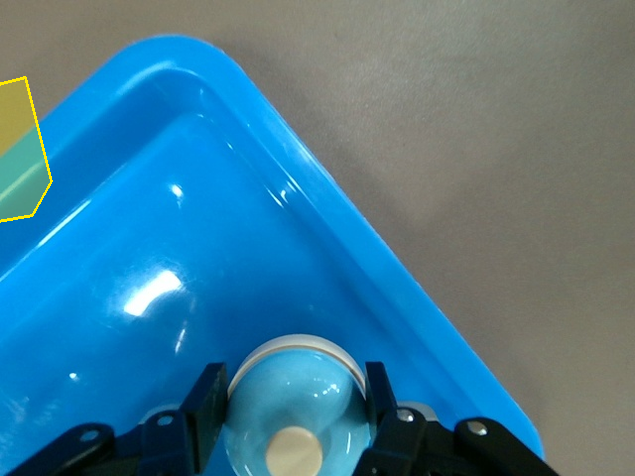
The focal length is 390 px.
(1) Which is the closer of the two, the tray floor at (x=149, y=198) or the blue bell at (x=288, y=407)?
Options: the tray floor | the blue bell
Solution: the blue bell
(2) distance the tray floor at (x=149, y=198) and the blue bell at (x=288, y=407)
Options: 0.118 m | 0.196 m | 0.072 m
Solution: 0.118 m
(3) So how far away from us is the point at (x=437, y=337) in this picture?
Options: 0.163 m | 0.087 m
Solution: 0.163 m
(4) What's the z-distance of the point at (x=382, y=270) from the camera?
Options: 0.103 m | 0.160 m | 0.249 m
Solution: 0.160 m
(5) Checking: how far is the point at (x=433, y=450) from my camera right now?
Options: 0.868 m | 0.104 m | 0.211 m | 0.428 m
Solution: 0.104 m
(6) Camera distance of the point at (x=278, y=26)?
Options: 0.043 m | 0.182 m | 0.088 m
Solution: 0.182 m
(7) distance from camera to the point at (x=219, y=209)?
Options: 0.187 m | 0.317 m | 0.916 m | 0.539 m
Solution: 0.187 m
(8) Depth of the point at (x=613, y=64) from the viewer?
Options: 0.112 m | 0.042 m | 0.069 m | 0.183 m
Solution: 0.183 m
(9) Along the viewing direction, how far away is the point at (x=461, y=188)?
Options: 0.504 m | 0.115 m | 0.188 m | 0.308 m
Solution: 0.188 m
